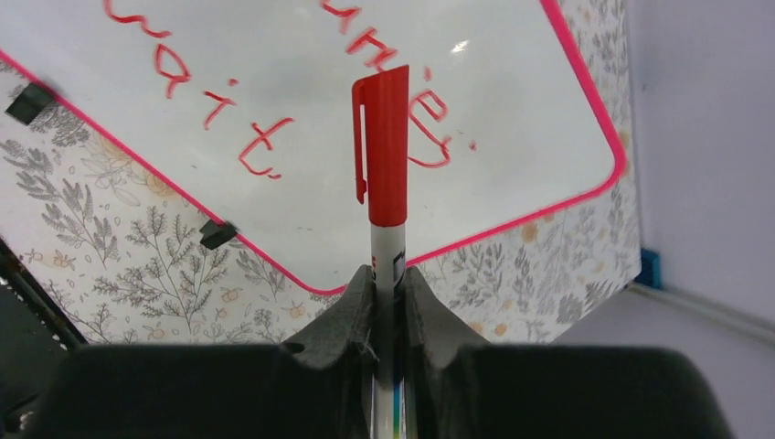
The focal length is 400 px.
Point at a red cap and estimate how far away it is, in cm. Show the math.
Position in the image: (380, 91)
Edge pixels: (380, 72), (380, 226)
Span in the image = 226 - 72 = 154 px
Actual span ≈ 4.0 cm
Distance = focal length · actual span / span in the image = 400 · 4.0 / 154 = 10.4 cm
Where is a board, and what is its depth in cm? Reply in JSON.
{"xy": [208, 82], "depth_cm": 23.5}
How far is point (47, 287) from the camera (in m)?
0.304
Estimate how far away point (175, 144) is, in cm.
27.3
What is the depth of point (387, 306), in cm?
9.8
